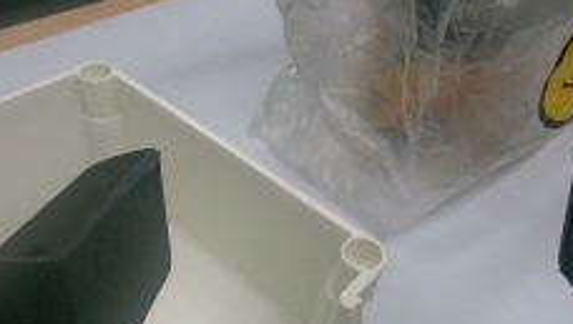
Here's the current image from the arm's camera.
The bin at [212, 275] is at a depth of 11.6 inches.
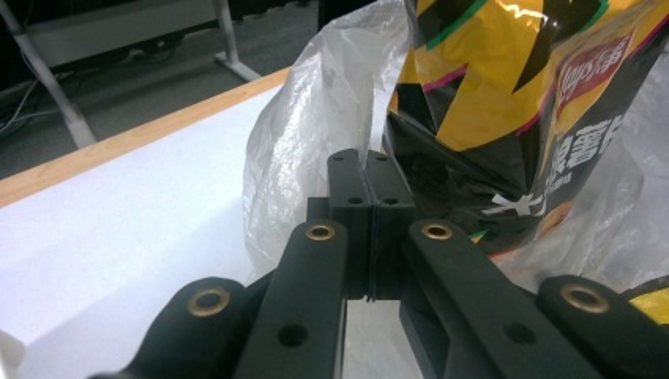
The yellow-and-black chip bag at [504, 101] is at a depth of 3.9 inches.
